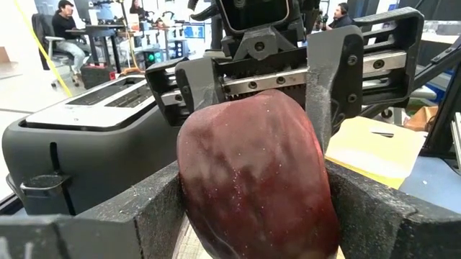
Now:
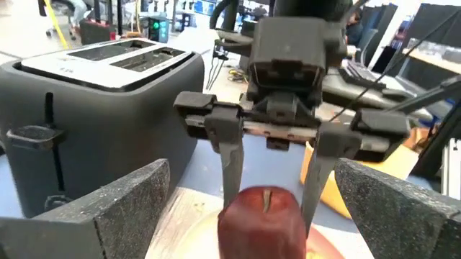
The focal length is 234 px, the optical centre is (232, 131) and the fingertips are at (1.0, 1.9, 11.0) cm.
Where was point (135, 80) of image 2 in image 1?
[129, 116]
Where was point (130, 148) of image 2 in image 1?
[134, 180]
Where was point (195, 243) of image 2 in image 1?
out of view
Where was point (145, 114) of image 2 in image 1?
[141, 147]
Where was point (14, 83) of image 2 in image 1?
[21, 140]
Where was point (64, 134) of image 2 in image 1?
[71, 178]
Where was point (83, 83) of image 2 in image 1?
[82, 127]
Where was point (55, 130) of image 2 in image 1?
[62, 176]
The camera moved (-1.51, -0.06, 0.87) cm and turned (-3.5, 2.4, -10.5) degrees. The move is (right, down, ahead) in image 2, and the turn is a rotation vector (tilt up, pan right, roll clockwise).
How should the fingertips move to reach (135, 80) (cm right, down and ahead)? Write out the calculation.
Same point in image 1: (129, 116)
Lens distortion: small
With the camera's turn undone = (129, 116) rotated by (3.5, -2.4, 10.5) degrees = (122, 81)
Disparity in x = 122 − 135 = -13 px
Pixels from centre = 122 − 232 = -110 px
Depth = (focal length × move right − pixels from centre × move ahead) / disparity = (234 × (-1.51) − (-110) × 0.87) / (-13) = (-353.34 − (-95.7)) / (-13) = -257.64 / (-13) = 19.8 cm
Right of the camera = (x − centre x) × depth / focal length = (135 − 232) × 19.8 / 234 = -8.2 cm
Down from the camera = (y − centre y) × depth / focal length = (80 − 131) × 19.8 / 234 = -4.3 cm
From the fingertips = (right, down, depth) − fingertips = (-8.2, -4.3, 19.8) − (1.0, 1.9, 11.0) = (-9.2, -6.2, 8.8) cm
If I closed now, would that point be between the fingertips? no
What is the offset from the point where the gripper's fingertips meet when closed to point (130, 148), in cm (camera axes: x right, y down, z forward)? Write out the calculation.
Same point in image 1: (134, 180)
Lens distortion: small
With the camera's turn undone = (134, 180) rotated by (3.5, -2.4, 10.5) degrees = (117, 146)
Disparity in x = 117 − 130 = -13 px
Pixels from centre = 117 − 232 = -115 px
Depth = (focal length × move right − pixels from centre × move ahead) / disparity = (234 × (-1.51) − (-115) × 0.87) / (-13) = (-353.34 − (-100.05)) / (-13) = -253.29 / (-13) = 19.5 cm
Right of the camera = (x − centre x) × depth / focal length = (130 − 232) × 19.5 / 234 = -8.5 cm
Down from the camera = (y − centre y) × depth / focal length = (148 − 131) × 19.5 / 234 = 1.4 cm
From the fingertips = (right, down, depth) − fingertips = (-8.5, 1.4, 19.5) − (1.0, 1.9, 11.0) = (-9.5, -0.5, 8.5) cm
If I closed now, would that point be between the fingertips? no
